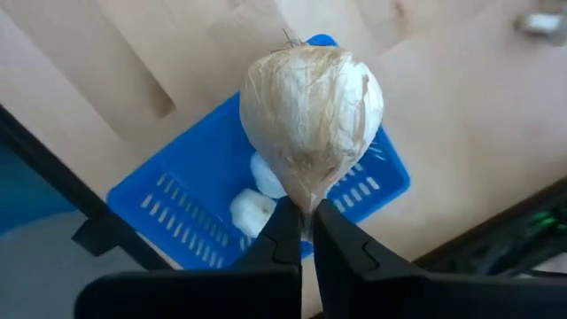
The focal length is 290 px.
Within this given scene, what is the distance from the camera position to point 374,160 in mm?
195

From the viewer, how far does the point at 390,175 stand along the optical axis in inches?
7.32

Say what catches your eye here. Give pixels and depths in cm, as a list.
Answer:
- blue plastic basket [191, 213]: 21.3 cm
- white papery garlic bulb [309, 112]: 8.9 cm

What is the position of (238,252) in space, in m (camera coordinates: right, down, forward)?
(-0.037, 0.073, 0.228)

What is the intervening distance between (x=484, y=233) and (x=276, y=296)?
317mm

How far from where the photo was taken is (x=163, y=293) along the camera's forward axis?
35 mm

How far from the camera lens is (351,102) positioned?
0.092 m

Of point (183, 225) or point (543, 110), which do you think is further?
point (543, 110)

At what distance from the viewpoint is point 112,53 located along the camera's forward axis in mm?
181

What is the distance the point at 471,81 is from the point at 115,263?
335 millimetres

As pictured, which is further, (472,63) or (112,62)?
(472,63)

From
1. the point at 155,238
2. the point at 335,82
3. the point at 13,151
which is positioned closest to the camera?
the point at 335,82

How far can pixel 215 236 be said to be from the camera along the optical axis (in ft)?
0.730

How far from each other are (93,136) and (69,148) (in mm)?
19

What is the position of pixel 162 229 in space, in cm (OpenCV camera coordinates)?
(-7.7, 4.3, 18.0)

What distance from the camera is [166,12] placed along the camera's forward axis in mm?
177

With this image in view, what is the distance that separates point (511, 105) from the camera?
0.239m

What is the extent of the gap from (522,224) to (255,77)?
1.009 ft
